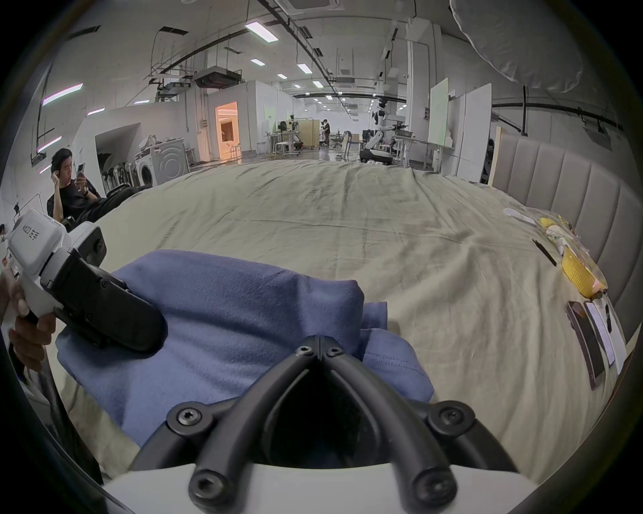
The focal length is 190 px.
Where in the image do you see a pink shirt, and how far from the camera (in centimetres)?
Not in view
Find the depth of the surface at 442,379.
10.1 cm
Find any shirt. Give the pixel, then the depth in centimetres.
225,313, 12.2 cm
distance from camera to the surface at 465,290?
16.9 cm
